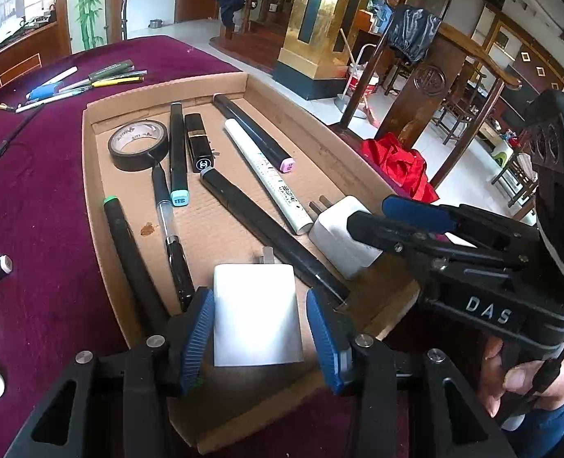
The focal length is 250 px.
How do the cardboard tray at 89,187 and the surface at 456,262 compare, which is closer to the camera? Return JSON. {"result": "surface at 456,262"}
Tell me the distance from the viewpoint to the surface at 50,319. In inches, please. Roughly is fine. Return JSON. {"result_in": 4}
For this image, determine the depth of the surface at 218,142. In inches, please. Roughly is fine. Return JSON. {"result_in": 9}
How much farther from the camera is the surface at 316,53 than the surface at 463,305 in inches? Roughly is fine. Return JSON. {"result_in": 62}
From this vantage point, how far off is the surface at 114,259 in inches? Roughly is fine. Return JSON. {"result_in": 5}
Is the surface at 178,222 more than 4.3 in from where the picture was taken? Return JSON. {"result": true}
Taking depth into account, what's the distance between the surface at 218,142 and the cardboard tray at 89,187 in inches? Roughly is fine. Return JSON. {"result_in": 5}
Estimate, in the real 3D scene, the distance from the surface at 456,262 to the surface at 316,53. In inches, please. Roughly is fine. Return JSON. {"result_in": 83}
